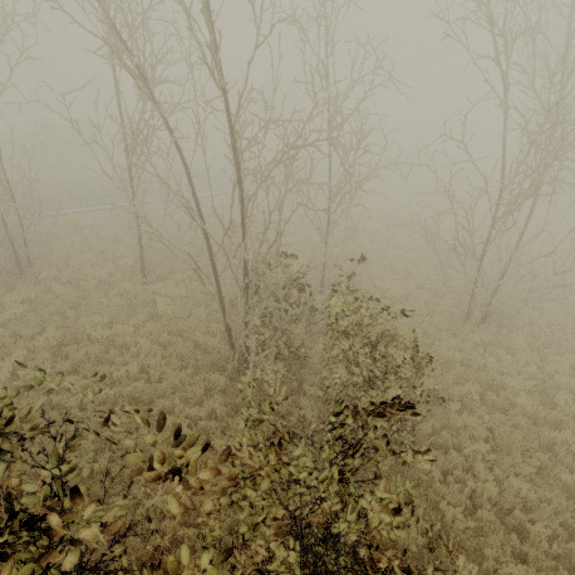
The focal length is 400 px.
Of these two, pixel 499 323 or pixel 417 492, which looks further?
pixel 499 323

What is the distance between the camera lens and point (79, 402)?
9.39m

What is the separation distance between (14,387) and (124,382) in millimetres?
2516

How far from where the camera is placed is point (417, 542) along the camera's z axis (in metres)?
6.84

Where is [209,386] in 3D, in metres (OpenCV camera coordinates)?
(-1.92, 2.42, 10.05)

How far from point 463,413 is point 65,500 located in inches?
349

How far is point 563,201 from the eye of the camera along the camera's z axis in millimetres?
25150

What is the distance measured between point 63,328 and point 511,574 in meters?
12.1

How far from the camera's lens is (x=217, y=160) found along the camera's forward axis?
1353 inches

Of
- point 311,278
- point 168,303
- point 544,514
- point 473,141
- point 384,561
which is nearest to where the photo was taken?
point 384,561

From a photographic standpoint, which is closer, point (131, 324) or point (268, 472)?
point (268, 472)

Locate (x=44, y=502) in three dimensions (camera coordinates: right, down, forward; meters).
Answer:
(-1.53, 1.36, 2.63)

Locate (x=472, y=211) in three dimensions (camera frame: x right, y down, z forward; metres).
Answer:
(5.27, -2.17, 11.17)

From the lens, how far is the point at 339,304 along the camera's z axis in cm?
611

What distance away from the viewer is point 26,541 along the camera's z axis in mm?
2515

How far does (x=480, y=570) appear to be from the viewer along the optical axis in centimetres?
669

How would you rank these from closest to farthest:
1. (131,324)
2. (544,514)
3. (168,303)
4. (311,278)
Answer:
(544,514) → (131,324) → (168,303) → (311,278)

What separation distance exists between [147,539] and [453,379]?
25.4 feet

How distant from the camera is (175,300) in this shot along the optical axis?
1347 cm

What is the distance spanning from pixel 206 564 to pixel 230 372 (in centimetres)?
845
